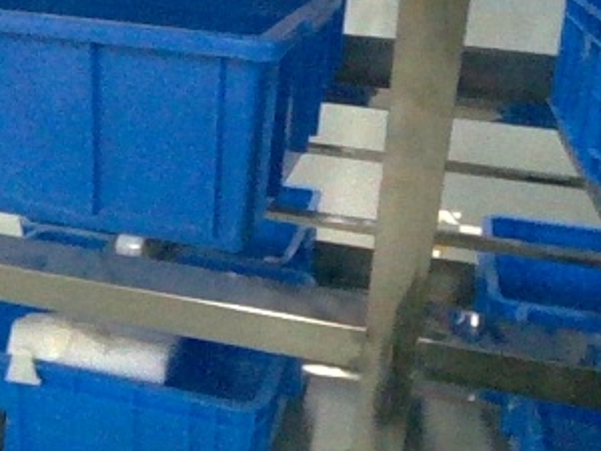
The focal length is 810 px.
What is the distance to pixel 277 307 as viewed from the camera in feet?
1.924

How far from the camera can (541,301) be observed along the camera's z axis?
1205 mm

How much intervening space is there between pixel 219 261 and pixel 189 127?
37.1 centimetres

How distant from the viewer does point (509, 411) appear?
969 mm

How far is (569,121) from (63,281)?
643 millimetres

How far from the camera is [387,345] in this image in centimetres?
57.4

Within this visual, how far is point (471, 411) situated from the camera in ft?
4.670

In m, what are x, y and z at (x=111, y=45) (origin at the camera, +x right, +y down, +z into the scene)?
(-0.136, -0.130, 0.568)

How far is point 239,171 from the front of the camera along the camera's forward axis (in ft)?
1.969

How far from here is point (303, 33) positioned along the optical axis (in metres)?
0.631

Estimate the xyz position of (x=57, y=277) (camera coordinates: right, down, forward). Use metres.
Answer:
(-0.183, 0.039, 0.604)

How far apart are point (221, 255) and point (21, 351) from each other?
0.301m

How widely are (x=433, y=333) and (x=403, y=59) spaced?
0.669 feet

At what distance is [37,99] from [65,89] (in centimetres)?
2.7

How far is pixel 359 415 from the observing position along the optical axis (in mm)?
615

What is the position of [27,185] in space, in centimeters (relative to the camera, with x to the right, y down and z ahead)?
(-21.9, -3.2, 63.9)

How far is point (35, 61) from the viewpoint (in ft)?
1.937

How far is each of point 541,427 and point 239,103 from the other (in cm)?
49.4
